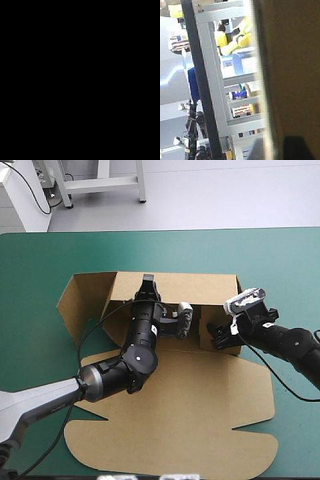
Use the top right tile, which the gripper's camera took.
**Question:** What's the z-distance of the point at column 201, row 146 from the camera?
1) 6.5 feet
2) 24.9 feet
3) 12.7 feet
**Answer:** 1

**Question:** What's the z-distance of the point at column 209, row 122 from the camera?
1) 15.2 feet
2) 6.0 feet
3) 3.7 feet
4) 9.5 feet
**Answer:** 2

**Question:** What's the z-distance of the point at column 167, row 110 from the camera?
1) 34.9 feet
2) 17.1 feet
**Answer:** 2

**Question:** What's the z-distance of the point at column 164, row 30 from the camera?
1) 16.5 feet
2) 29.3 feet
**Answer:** 1

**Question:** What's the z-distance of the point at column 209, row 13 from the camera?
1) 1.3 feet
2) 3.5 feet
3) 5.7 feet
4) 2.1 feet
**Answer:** 3

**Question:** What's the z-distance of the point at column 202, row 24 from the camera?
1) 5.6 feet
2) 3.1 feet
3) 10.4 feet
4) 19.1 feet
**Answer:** 1

